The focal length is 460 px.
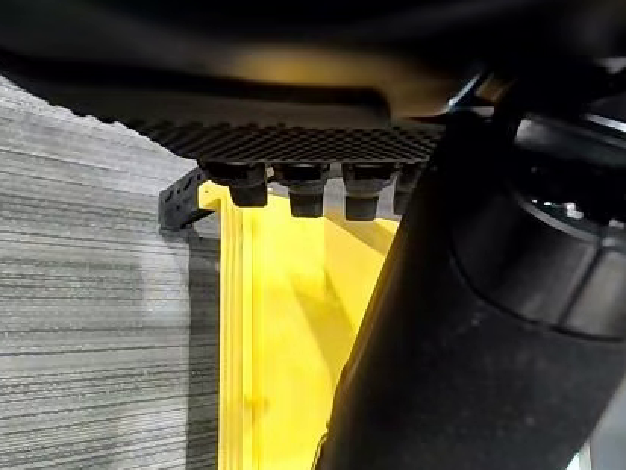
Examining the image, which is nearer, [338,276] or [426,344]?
[426,344]

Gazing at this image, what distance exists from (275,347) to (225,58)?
1.229 ft

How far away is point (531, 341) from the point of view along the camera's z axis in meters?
0.063

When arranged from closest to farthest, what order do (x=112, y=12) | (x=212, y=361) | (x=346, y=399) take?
(x=112, y=12)
(x=346, y=399)
(x=212, y=361)

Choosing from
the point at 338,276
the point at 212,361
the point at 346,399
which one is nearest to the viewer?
the point at 346,399

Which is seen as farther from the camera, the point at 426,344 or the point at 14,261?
the point at 14,261

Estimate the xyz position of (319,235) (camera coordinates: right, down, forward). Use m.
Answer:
(0.006, 0.001, 0.456)

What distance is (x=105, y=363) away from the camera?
1.652ft

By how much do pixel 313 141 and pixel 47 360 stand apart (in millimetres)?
489

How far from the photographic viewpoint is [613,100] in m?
0.059

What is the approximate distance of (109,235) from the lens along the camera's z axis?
1.737 ft

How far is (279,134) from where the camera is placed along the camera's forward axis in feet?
0.271

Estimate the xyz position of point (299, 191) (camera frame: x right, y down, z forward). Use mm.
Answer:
(-6, -20, 220)

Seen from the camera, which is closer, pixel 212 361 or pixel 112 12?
pixel 112 12

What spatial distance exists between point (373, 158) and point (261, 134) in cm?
2.8

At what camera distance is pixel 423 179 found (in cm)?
7.4

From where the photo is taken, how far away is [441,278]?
67 mm

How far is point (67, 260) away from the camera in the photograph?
0.501 m

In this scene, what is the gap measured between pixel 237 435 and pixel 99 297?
229 mm

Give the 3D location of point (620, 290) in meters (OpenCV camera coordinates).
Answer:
(0.041, 0.007, 0.058)

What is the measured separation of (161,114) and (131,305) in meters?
0.505

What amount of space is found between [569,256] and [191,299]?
0.548 metres

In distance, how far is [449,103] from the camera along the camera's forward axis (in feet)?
0.208
